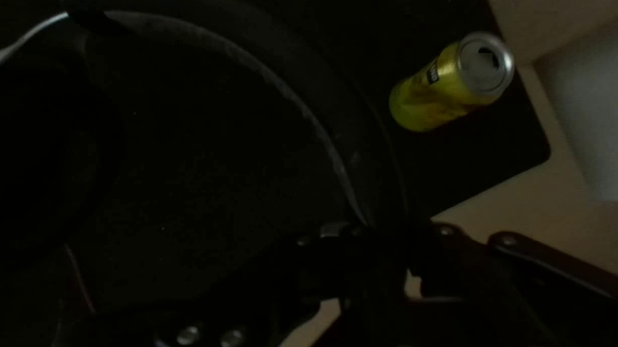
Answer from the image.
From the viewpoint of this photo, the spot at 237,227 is 37.6 cm away.
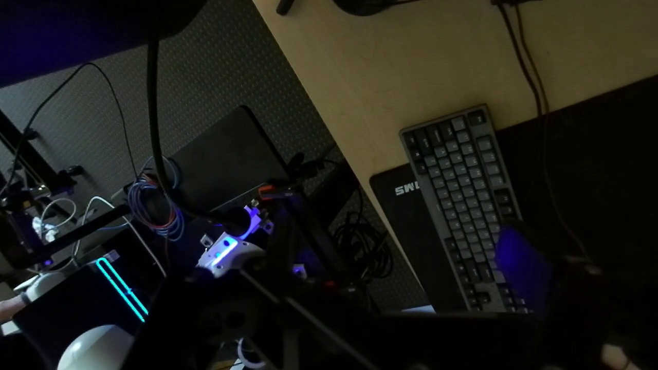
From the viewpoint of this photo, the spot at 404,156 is 62.3 cm away.
